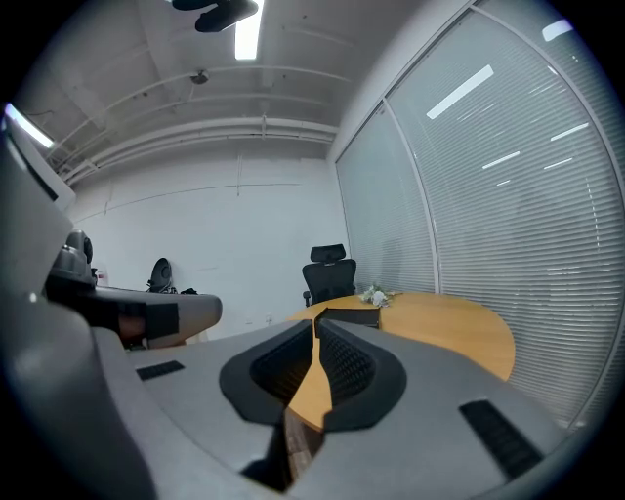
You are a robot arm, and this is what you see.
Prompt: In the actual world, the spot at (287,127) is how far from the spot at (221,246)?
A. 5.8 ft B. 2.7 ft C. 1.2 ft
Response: A.

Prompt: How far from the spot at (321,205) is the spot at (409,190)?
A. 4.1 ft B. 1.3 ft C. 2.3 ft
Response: A.

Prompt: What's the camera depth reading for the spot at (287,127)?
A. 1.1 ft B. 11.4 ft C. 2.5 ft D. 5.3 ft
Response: D.

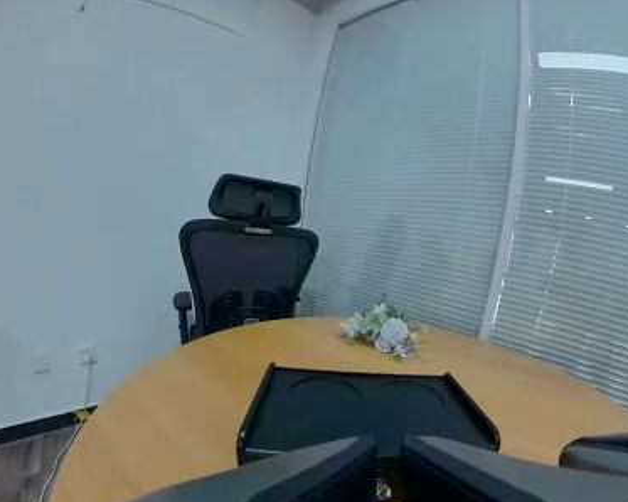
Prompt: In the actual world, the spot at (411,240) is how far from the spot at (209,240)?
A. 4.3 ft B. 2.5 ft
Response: B.

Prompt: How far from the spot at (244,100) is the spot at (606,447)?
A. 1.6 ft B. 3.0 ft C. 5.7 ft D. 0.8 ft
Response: C.

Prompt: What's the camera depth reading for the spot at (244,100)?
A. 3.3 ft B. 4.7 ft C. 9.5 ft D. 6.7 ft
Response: B.

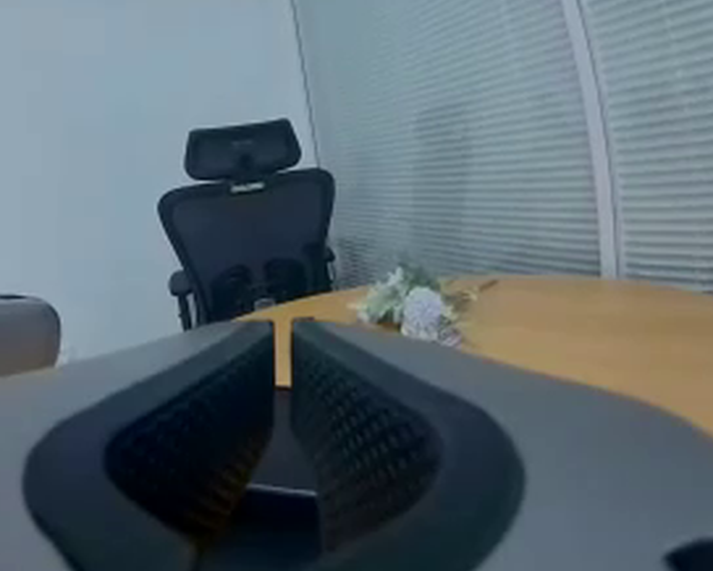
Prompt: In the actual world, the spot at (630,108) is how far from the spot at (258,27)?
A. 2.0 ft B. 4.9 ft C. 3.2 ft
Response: B.

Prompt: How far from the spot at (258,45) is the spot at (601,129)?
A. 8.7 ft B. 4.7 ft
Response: B.

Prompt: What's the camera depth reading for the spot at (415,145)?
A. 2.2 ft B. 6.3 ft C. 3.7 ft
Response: C.

